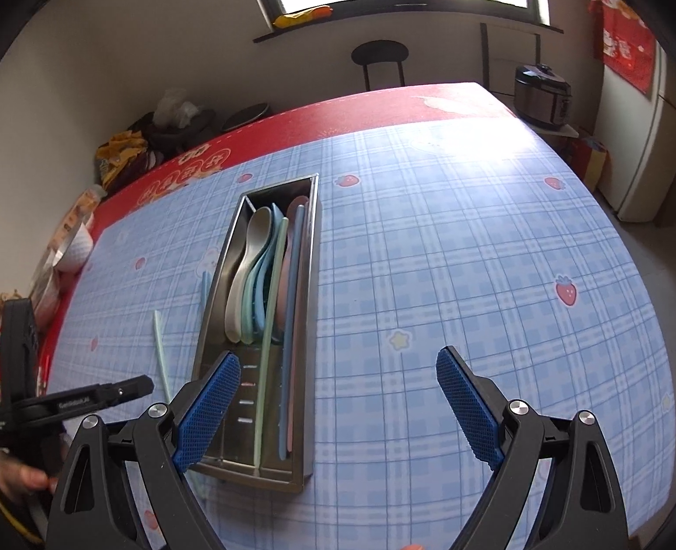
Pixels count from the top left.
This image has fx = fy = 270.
<question>Where along the depth axis is pixel (461, 69), counting from the camera in inches?</question>
<answer>It's 36.3 inches away.</answer>
<question>Where along the depth axis is pixel (448, 105), counting from the camera in inches?</question>
<answer>It's 15.5 inches away.</answer>
<question>Where along the depth axis is pixel (228, 361), counting from the camera in inches?</question>
<answer>It's 3.9 inches away.</answer>
<question>Where along the depth axis is pixel (430, 328), counting from the camera in inches?</question>
<answer>It's 7.7 inches away.</answer>
<question>Where along the depth axis is pixel (147, 343), counting from the camera in inches?</question>
<answer>It's 10.2 inches away.</answer>
<question>Where along the depth axis is pixel (317, 257), counting from the camera in inches?</question>
<answer>It's 9.6 inches away.</answer>
<question>Tell me the distance from the camera to pixel (245, 297). Report lengths in inches.</question>
<answer>Pixel (245, 297) sits about 9.0 inches away.</answer>
